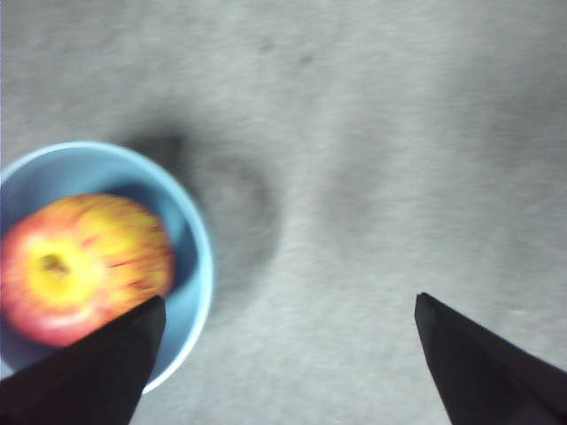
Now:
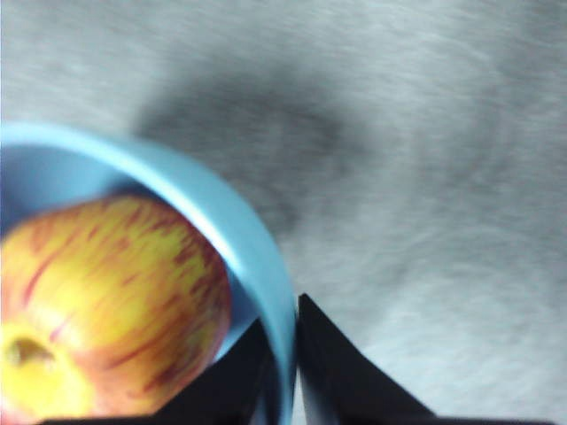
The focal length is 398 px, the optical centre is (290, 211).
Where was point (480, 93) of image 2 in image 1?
[286, 146]
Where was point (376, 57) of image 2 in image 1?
[229, 131]
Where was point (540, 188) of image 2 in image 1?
[325, 193]
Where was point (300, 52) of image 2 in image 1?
[187, 132]
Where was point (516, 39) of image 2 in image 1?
[299, 118]
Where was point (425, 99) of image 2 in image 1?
[259, 152]
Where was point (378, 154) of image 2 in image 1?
[238, 184]
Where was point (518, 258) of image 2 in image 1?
[321, 234]
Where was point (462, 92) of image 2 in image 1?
[277, 146]
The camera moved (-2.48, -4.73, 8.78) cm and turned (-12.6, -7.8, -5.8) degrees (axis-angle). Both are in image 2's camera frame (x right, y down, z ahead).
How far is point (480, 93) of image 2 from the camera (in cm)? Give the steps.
Same point in image 1: (286, 146)
Lens distortion: small
Corrected for the turn = (286, 146) rotated by (12.6, 7.8, 5.8) degrees = (354, 53)
Parallax in x = 354 − 480 = -126 px
Pixels from centre = 354 − 290 = 64 px
Depth = (focal length × move right − pixels from centre × move ahead) ÷ parallax = (398 × (-2.48) − 64 × 8.78) ÷ (-126) = (-987.04 − 561.92) ÷ (-126) = -1548.96 ÷ (-126) = 12.3 cm
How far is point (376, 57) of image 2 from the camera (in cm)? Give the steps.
Same point in image 1: (229, 131)
Lens distortion: small
Corrected for the turn = (229, 131) rotated by (12.6, 7.8, 5.8) degrees = (295, 32)
Parallax in x = 295 − 376 = -81 px
Pixels from centre = 295 − 290 = 5 px
Depth = (focal length × move right − pixels from centre × move ahead) ÷ parallax = (398 × (-2.48) − 5 × 8.78) ÷ (-81) = (-987.04 − 43.9) ÷ (-81) = -1030.94 ÷ (-81) = 12.7 cm
